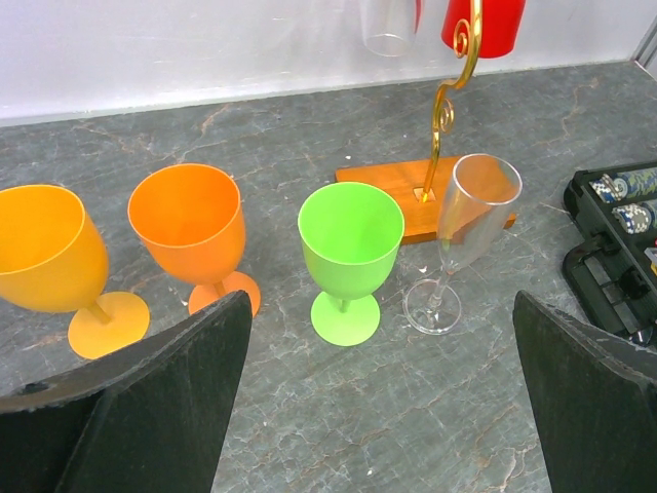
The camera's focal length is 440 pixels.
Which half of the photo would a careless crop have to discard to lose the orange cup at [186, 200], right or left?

left

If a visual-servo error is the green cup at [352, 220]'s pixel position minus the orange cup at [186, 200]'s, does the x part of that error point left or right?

right

